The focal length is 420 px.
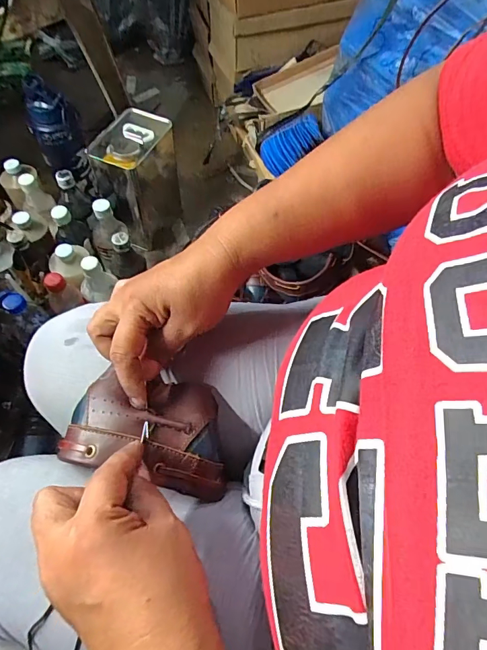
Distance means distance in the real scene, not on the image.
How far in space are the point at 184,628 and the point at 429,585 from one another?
0.12 m

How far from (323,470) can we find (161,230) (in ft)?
2.81

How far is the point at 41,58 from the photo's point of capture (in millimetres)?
1270

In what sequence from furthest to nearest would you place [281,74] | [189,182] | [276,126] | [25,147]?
[25,147] → [189,182] → [281,74] → [276,126]

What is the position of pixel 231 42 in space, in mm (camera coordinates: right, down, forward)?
(-25, -608, 903)

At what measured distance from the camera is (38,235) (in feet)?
2.60

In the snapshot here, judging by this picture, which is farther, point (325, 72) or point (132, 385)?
point (325, 72)

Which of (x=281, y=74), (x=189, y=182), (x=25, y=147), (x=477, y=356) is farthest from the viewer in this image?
(x=25, y=147)

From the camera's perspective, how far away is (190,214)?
1059mm

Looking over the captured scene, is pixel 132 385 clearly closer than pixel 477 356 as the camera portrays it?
No

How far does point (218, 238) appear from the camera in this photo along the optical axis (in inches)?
11.94

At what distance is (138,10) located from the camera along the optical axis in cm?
120.8

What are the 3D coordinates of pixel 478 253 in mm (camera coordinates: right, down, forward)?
(83, -25, 148)

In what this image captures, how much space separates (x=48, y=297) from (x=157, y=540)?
0.61 meters

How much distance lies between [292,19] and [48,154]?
0.58m

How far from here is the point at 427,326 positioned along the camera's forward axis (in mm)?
153

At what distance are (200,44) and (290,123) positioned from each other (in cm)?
53.9

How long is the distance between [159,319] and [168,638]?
7.21 inches

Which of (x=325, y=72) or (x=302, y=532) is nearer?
(x=302, y=532)

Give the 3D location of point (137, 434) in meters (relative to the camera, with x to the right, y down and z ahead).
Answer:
(-0.075, 0.077, 0.296)

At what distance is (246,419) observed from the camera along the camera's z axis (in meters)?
0.34

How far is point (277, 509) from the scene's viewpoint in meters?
0.21

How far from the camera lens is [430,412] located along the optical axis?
0.466ft
